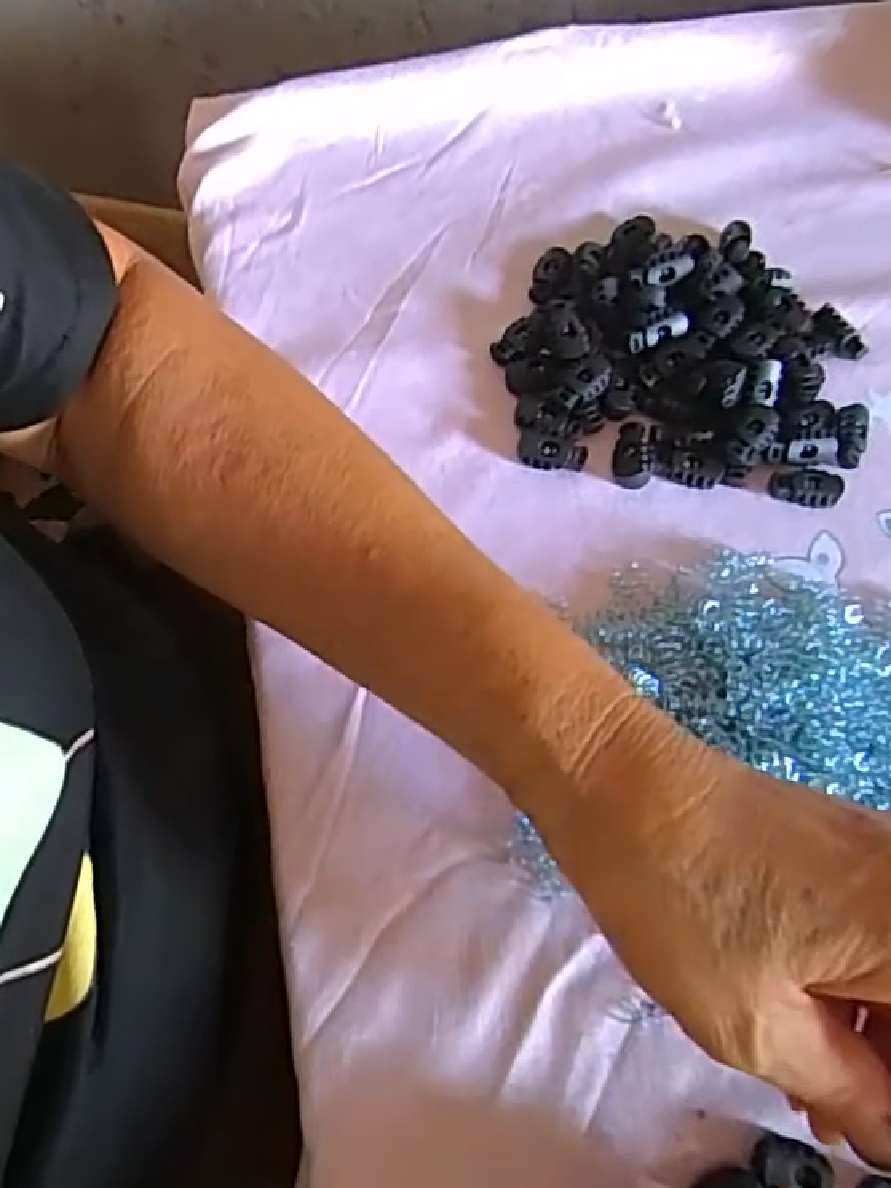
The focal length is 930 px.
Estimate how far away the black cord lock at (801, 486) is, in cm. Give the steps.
Opposite edges: (768, 482), (843, 493)
True size ≈ 3.2 cm
Size in the image = √((843 - 768)² + (493 - 482)²) = 76 px
Distance = focal length · true size / size in the image = 930 · 3.2 / 76 = 39.2 cm
